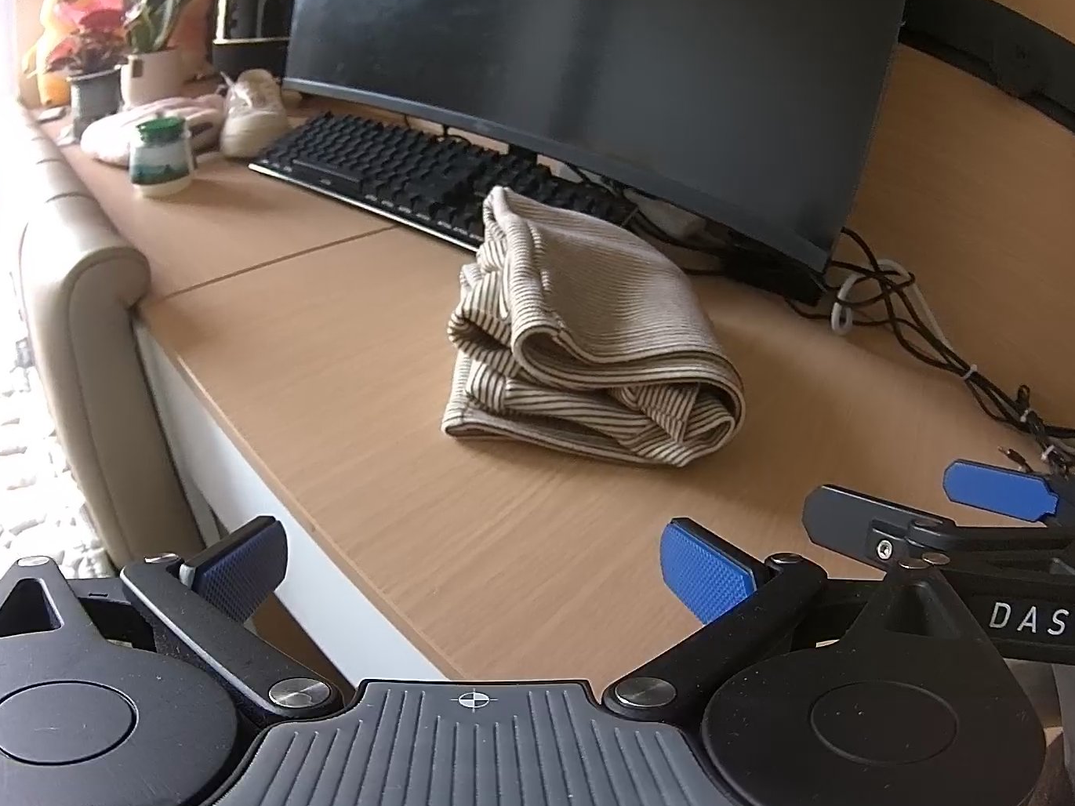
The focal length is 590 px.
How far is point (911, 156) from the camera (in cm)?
42.3
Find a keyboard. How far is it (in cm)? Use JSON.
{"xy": [428, 183], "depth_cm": 54.7}
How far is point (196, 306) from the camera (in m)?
0.40
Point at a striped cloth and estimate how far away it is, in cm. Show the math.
Location: (585, 342)
Endpoints: (456, 309), (720, 348)
Size in the image = √((720 − 456)² + (348 − 309)²) = 267 px
True size ≈ 14.3 cm
Depth = focal length × true size ÷ size in the image = 590 × 14.3 ÷ 267 = 31.6 cm
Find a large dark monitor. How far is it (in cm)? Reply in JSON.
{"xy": [689, 34], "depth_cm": 38.2}
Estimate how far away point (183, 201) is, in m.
0.57
